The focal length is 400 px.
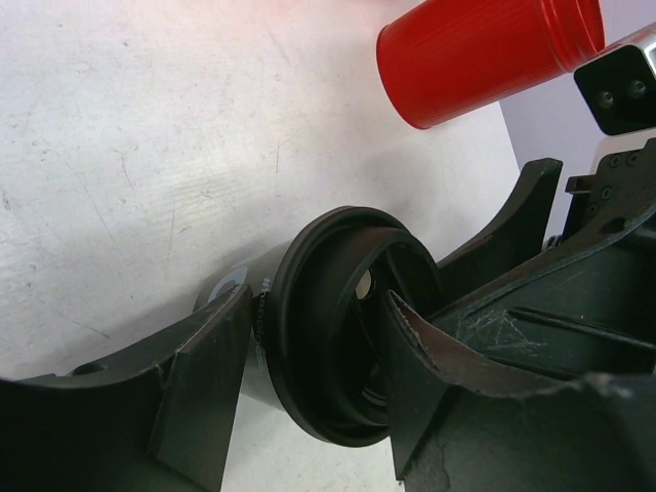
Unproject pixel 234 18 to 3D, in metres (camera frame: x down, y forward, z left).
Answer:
(-0.145, 0.250, 0.057)

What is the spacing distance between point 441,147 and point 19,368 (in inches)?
15.27

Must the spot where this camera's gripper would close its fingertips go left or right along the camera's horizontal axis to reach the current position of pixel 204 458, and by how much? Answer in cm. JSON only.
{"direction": "left", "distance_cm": 2.4}

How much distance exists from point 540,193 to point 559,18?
14.6 cm

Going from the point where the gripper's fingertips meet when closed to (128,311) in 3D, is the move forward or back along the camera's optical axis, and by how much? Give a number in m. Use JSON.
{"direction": "forward", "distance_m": 0.034}

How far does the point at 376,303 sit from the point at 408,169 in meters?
0.25

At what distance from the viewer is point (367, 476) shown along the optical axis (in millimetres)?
276

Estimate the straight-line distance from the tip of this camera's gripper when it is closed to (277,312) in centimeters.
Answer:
1.8

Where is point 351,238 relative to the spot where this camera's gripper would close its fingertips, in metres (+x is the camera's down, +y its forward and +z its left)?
(-0.022, 0.000, -0.014)

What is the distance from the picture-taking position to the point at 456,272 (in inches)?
8.07

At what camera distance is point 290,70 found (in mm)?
279

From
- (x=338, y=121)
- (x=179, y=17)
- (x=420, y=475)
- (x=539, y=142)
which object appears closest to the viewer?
(x=420, y=475)

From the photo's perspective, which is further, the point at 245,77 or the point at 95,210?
the point at 245,77

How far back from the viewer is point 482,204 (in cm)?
46.8

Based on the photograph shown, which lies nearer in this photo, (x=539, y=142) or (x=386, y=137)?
(x=386, y=137)

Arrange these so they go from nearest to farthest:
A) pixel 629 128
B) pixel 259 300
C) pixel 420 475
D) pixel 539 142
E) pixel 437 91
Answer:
pixel 420 475 < pixel 259 300 < pixel 629 128 < pixel 437 91 < pixel 539 142

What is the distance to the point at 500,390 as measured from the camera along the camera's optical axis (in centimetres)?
6.2

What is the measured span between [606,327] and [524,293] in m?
0.04

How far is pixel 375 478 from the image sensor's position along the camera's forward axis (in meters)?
0.28

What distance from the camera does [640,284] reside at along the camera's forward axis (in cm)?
15.0

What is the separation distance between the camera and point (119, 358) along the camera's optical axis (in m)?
0.08

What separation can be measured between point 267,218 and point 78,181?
10.2 centimetres

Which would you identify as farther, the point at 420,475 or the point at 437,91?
the point at 437,91

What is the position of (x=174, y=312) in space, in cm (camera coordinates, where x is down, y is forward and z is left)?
(3.0, 19.9, 7.5)

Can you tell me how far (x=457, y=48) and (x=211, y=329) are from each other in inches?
12.06

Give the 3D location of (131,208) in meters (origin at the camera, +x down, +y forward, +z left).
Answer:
(-0.020, 0.191, 0.093)

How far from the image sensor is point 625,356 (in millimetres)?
149
